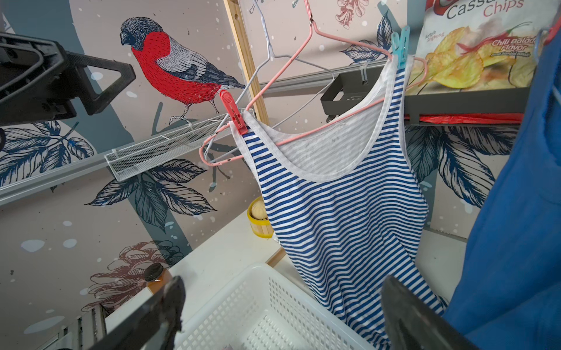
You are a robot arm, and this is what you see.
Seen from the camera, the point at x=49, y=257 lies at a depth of 19.7 in.
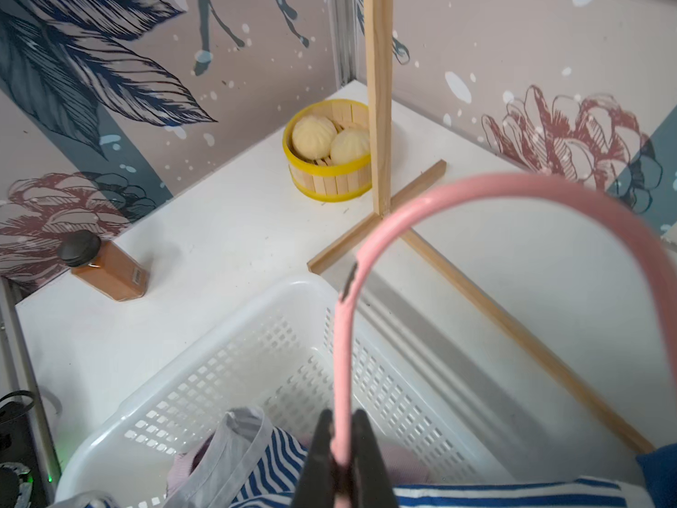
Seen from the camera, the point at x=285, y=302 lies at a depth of 12.4 in.
